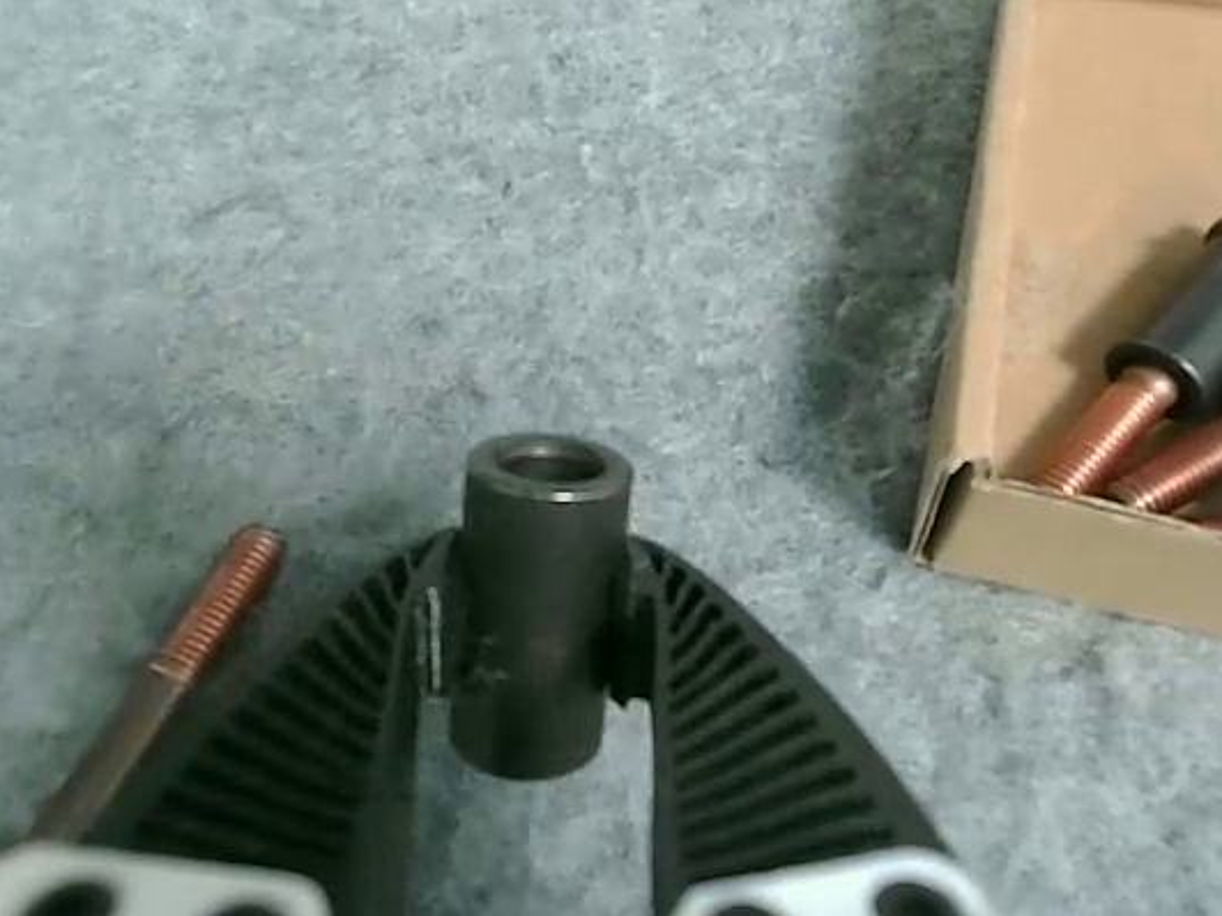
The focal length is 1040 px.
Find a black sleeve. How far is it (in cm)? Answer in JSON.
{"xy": [546, 588], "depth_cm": 11.9}
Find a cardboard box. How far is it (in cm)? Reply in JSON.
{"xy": [1142, 113], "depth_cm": 21.3}
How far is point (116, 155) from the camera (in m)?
0.24
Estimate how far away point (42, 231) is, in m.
0.23
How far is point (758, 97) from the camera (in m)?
0.23
